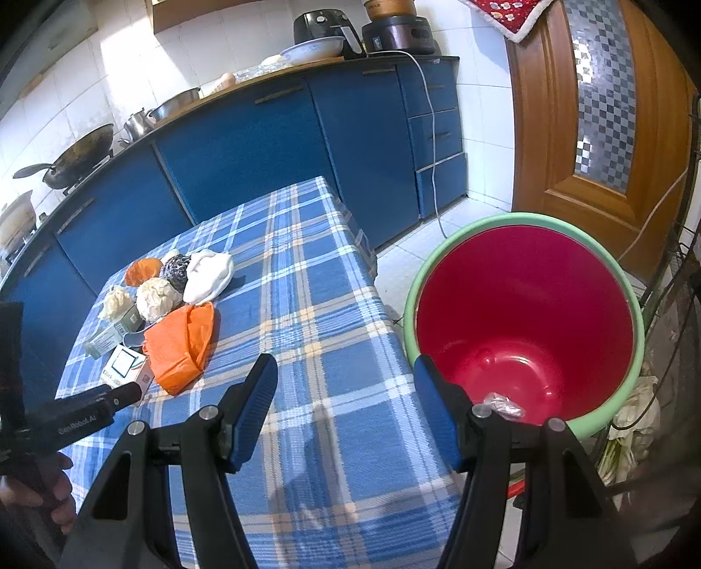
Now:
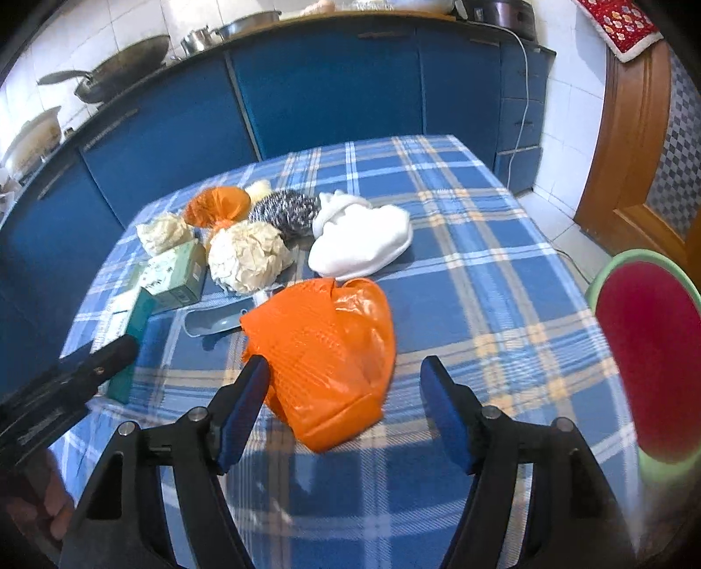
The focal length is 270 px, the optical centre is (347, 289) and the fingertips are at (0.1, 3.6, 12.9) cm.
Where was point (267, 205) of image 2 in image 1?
[166, 267]
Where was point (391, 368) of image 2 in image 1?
[206, 348]
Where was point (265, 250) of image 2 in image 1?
[159, 294]
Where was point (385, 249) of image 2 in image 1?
[216, 282]
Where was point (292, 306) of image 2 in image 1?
[168, 321]
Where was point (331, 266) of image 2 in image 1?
[194, 297]
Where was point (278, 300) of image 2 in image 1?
[163, 320]
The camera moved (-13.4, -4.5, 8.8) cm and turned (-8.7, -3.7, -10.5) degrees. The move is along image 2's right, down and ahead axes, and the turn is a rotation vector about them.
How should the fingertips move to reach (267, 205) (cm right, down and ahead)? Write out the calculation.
Same point in image 1: (166, 267)
Lens distortion: too large to triangulate
Estimated depth ≈ 19.9 cm
Right of the camera ≈ -6.3 cm
Down from the camera ≈ -6.6 cm
From the fingertips = (right, down, depth) - fingertips = (-6.3, -6.6, 19.9) - (0.1, 3.6, 12.9) = (-6.4, -10.2, 7.0) cm
Would closing now pinch that exact spot? no
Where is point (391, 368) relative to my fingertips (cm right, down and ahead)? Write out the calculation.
Same point in image 1: (206, 348)
Lens distortion: too large to triangulate
Estimated depth ≈ 13.1 cm
Right of the camera ≈ 2.2 cm
Down from the camera ≈ 4.0 cm
From the fingertips = (right, down, depth) - fingertips = (2.2, 4.0, 13.1) - (0.1, 3.6, 12.9) = (2.1, 0.4, 0.2) cm
Would closing now pinch that exact spot? maybe
